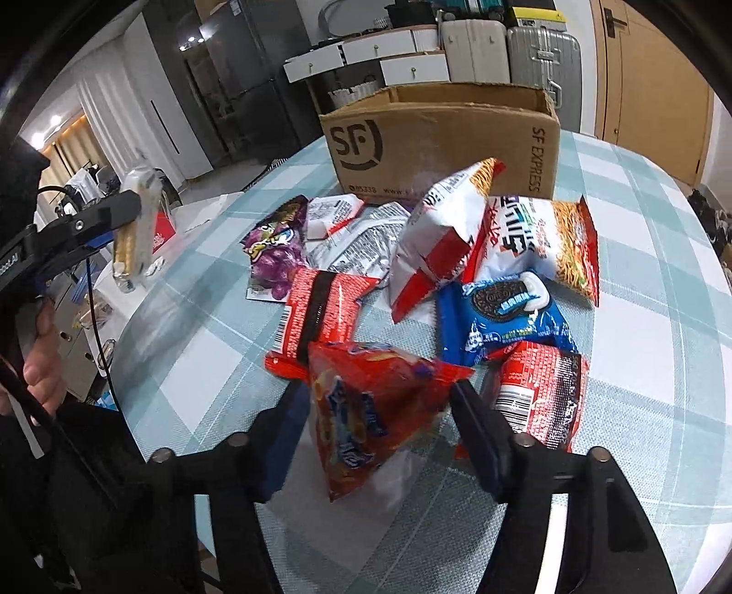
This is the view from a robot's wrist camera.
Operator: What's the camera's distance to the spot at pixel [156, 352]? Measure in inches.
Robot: 10.6 inches.
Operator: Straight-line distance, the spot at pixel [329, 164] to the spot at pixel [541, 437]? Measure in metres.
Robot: Just about 0.468 metres.
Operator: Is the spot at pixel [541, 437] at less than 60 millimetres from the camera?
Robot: No
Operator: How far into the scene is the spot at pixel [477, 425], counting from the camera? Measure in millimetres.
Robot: 83 millimetres from the camera.
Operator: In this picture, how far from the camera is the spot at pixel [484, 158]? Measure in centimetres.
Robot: Roughly 20.0 centimetres.
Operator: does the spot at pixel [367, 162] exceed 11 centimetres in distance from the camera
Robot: Yes
